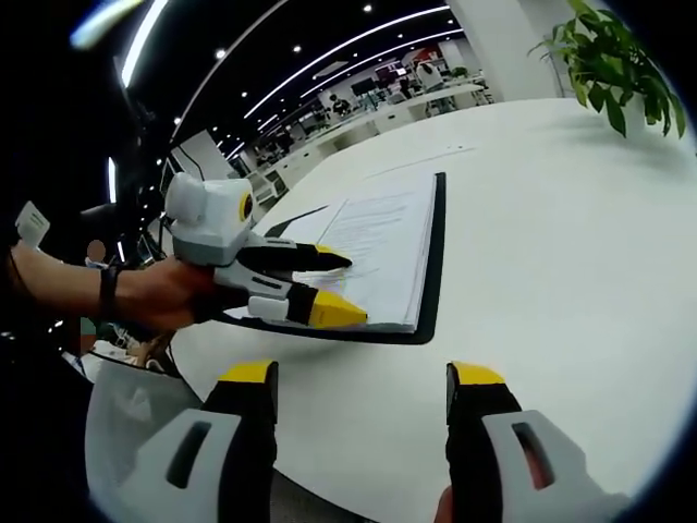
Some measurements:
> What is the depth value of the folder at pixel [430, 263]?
About 23.2cm.
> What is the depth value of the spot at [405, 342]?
About 18.1cm.
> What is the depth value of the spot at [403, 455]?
About 11.2cm.
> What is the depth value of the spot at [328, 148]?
About 266.2cm.
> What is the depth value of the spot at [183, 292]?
About 16.4cm.
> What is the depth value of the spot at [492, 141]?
About 39.2cm.
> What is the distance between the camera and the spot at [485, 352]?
About 14.0cm.
